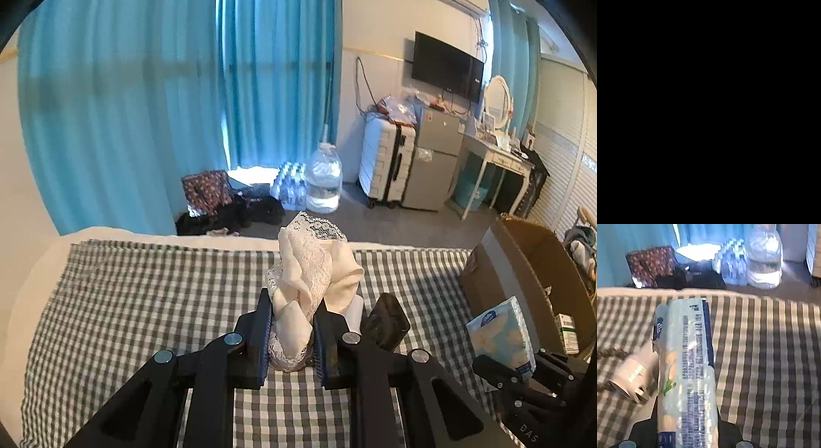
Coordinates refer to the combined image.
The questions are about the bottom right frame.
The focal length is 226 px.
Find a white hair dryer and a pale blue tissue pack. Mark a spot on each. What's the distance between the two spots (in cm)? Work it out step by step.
White hair dryer: at (634, 373), depth: about 26.0 cm
Pale blue tissue pack: at (687, 389), depth: about 8.5 cm
Difference across the image: about 6.3 cm
Depth difference = 26.0 - 8.5 = 17.5 cm
Total distance = sqrt(difference across the image^2 + depth difference^2) = sqrt(6.3^2 + 17.5^2) = 18.6 cm
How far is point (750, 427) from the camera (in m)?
0.215
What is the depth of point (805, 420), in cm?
20.4
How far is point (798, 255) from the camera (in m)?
1.586
